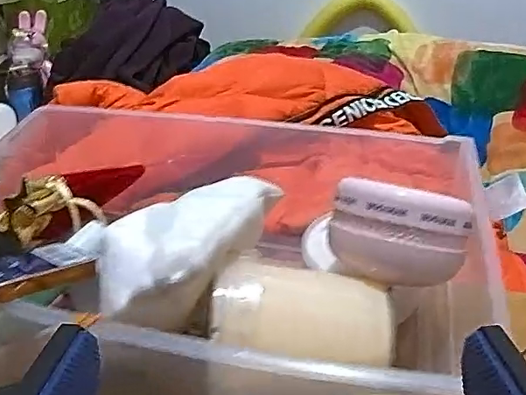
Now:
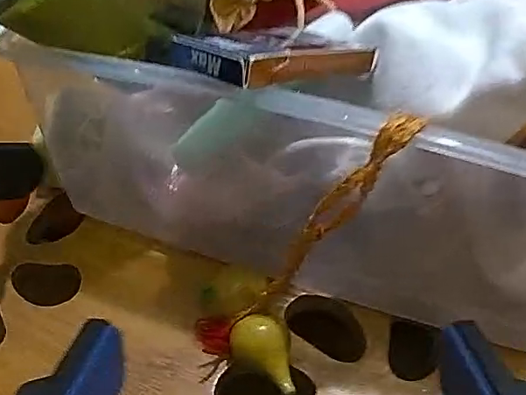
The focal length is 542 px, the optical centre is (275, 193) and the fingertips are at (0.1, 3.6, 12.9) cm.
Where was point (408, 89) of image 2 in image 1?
[108, 291]
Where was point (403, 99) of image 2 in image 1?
[108, 296]
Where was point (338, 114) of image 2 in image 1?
[52, 317]
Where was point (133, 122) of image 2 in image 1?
out of view
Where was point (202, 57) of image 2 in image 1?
out of view
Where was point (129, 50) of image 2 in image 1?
out of view
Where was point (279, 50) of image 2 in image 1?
[23, 277]
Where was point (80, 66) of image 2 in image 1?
out of view
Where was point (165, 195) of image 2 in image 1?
out of view
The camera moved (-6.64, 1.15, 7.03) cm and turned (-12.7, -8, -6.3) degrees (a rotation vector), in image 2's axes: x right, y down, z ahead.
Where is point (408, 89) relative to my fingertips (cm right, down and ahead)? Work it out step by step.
In image 1: (108, 291)
Lens distortion: small
Corrected for the turn = (108, 291) rotated by (12.7, 8, 6.3) degrees = (187, 155)
Shift in x = 187 - 408 = -221 px
Pixels from centre = 187 - 275 = -88 px
Depth = (focal length * move right - pixels from centre * move ahead) / shift = (542 * (-6.64) - (-88) * 7.03) / (-221) = (-3598.88 - (-618.64)) / (-221) = -2980.24 / (-221) = 13.5 cm
Right of the camera = (x - centre x) * depth / focal length = (408 - 275) * 13.5 / 542 = 3.3 cm
Down from the camera = (y - centre y) * depth / focal length = (89 - 193) * 13.5 / 542 = -2.6 cm
From the fingertips = (right, down, depth) - fingertips = (3.3, -2.6, 13.5) - (0.1, 3.6, 12.9) = (3.2, -6.2, 0.6) cm
Would closing now pinch that exact spot? no
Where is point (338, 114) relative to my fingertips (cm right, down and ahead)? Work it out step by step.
In image 1: (52, 317)
Lens distortion: too large to triangulate
Depth by eye ~ 11.1 cm
Right of the camera = (x - centre x) * depth / focal length = (338 - 275) * 11.1 / 542 = 1.3 cm
Down from the camera = (y - centre y) * depth / focal length = (114 - 193) * 11.1 / 542 = -1.6 cm
From the fingertips = (right, down, depth) - fingertips = (1.3, -1.6, 11.1) - (0.1, 3.6, 12.9) = (1.2, -5.2, -1.8) cm
Would closing now pinch that exact spot? no
